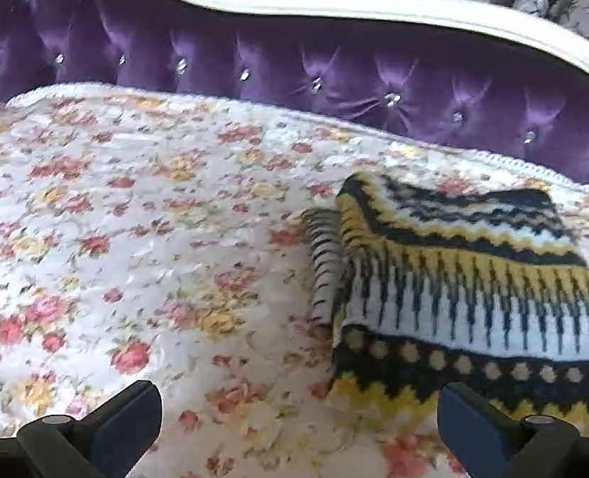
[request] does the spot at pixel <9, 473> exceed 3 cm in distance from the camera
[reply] yes
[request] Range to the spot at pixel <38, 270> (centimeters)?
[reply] Roughly 34.5 cm.
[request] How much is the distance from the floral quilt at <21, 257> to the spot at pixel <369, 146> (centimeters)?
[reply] Around 40.3 cm, point to point.
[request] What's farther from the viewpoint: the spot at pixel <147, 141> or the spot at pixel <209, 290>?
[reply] The spot at pixel <147, 141> is the more distant one.
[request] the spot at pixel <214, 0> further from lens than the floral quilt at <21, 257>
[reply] yes
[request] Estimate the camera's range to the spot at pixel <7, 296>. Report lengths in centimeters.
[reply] It's 32.1 cm away.
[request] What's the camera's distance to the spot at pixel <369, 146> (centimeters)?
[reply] Approximately 61.0 cm.
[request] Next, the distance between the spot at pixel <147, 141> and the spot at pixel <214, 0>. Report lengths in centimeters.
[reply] 25.6 cm
